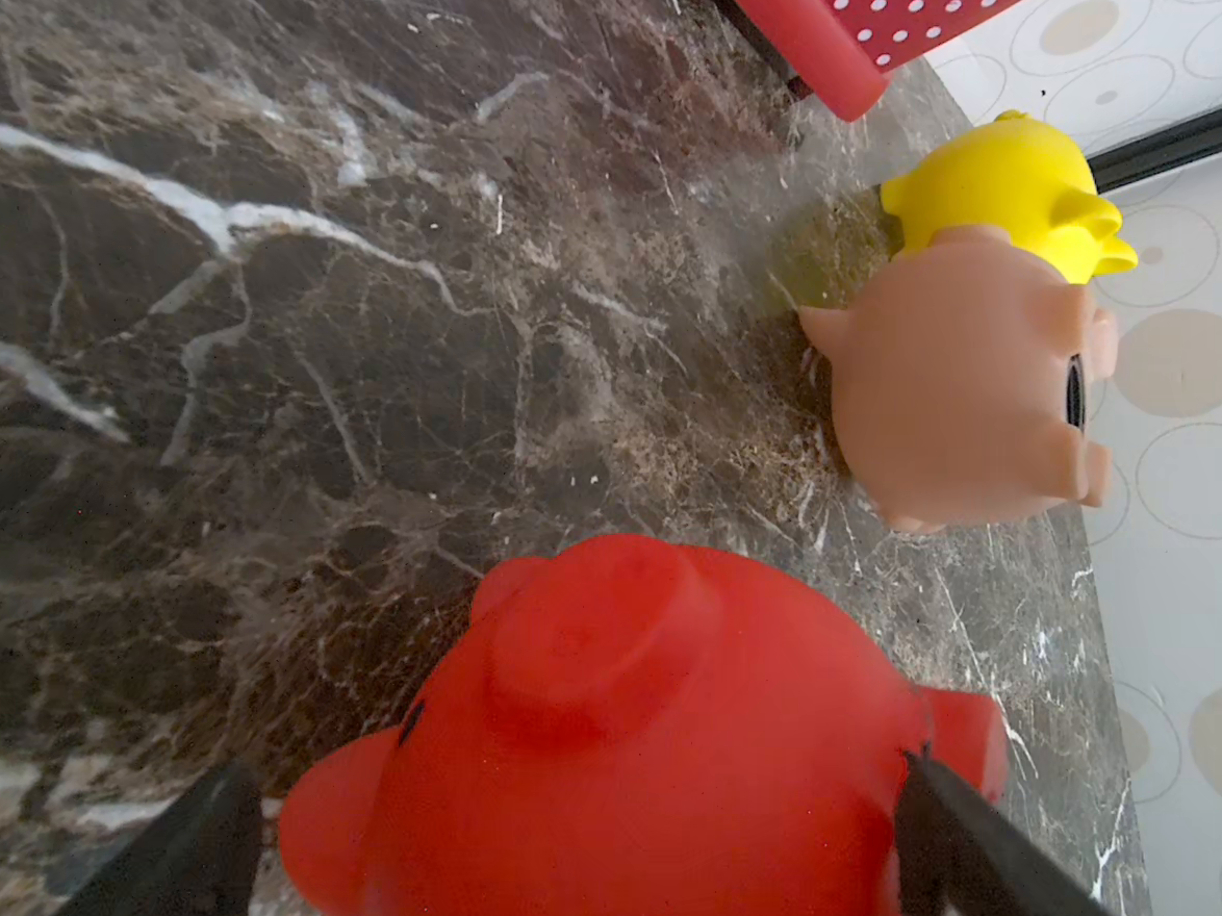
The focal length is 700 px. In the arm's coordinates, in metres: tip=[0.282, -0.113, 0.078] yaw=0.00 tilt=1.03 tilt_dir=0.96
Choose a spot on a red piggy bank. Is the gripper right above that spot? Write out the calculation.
Red piggy bank: pixel (606, 850)
Where the gripper would land: (572, 801)
Error right in the picture ~ -0.003 m
Error up in the picture ~ -0.004 m
Picture right, in the arm's axes = (cos(yaw), sin(yaw)) = (cos(0.00), sin(0.00)) = (1.000, 0.000)
Picture up, in the arm's axes = (-sin(yaw), cos(yaw)) = (0.000, 1.000)
Move = error right * picture right + error up * picture up = -0.003 * (1.000, 0.000) + (-0.004) * (0.000, 1.000) = (-0.003, -0.004) m
Target = tip + move = (0.282, -0.113) + (-0.003, -0.004) = (0.279, -0.117) m
Distance to move = sqrt((-0.003)**2 + (-0.004)**2) = 0.005 m
Lined up (within 0.02 m)? 0.005 < 0.02, so yes
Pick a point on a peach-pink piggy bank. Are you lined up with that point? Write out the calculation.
Peach-pink piggy bank: pixel (967, 347)
Where the gripper would land: (572, 801)
Error right in the picture ~ 0.209 m
Error up in the picture ~ 0.120 m
Picture right, in the arm's axes = (cos(yaw), sin(yaw)) = (cos(0.00), sin(0.00)) = (1.000, 0.000)
Picture up, in the arm's axes = (-sin(yaw), cos(yaw)) = (0.000, 1.000)
Move = error right * picture right + error up * picture up = 0.209 * (1.000, 0.000) + 0.120 * (0.000, 1.000) = (0.209, 0.120) m
Target = tip + move = (0.282, -0.113) + (0.209, 0.120) = (0.491, 0.007) m
Distance to move = sqrt(0.209**2 + 0.120**2) = 0.241 m
Lined up (within 0.02 m)? 0.241 >= 0.02, so no
